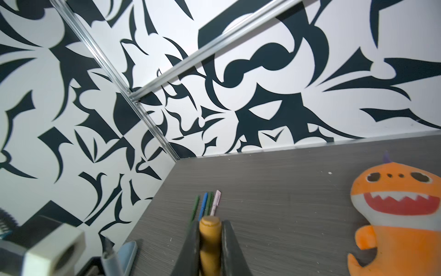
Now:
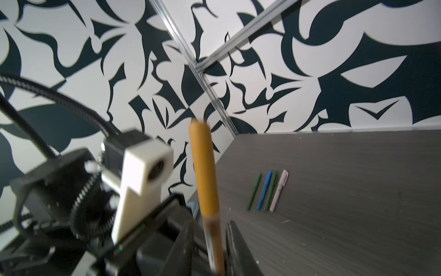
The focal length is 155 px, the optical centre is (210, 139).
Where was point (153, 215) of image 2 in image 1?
moved
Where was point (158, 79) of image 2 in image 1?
[82, 109]
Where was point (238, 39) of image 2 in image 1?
[169, 75]
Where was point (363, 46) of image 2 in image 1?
[258, 91]
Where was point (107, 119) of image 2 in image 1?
[2, 160]
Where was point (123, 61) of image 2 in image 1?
[31, 88]
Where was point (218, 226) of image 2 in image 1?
moved
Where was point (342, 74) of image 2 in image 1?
[249, 110]
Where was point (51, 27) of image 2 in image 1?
out of view
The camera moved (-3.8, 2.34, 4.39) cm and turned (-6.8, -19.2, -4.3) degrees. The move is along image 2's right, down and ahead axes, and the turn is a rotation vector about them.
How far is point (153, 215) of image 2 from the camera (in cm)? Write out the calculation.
Same point in image 1: it moved, so can't triangulate
Depth ≈ 15.1 cm
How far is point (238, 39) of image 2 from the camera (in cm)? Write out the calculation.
Same point in image 1: (169, 75)
Lens distortion: small, but non-square pixels can throw off triangulation
Depth ≈ 53.8 cm
